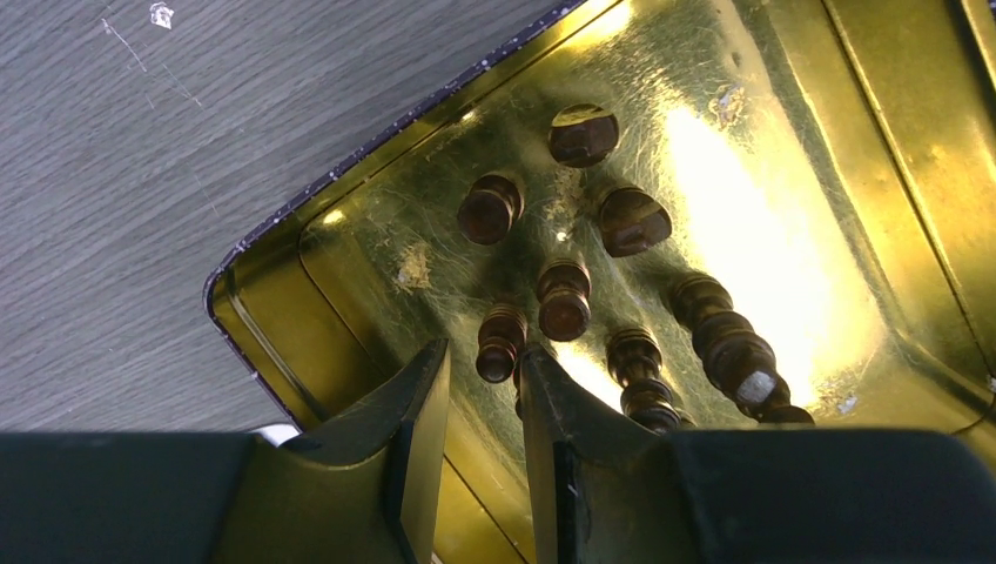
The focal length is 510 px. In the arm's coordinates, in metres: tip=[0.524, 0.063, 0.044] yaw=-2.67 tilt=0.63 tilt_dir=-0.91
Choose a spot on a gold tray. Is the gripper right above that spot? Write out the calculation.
Gold tray: pixel (803, 108)
Where the gripper would land: (481, 349)
Gap right in the picture ≈ 0.088 m
Gap up in the picture ≈ 0.069 m
Picture right, in the arm's axes = (cos(yaw), sin(yaw)) = (cos(-2.67), sin(-2.67)) = (-0.891, -0.454)
Picture up, in the arm's axes = (-sin(yaw), cos(yaw)) = (0.454, -0.891)
Move = gap right · picture right + gap up · picture up = 0.088 · (-0.891, -0.454) + 0.069 · (0.454, -0.891) = (-0.047, -0.101) m
Target = tip + move = (0.524, 0.063) + (-0.047, -0.101) = (0.477, -0.038) m
Length of the move = √((-0.047)² + (-0.101)²) = 0.111 m
Lined up (within 0.02 m)? 0.111 ≥ 0.02, so no
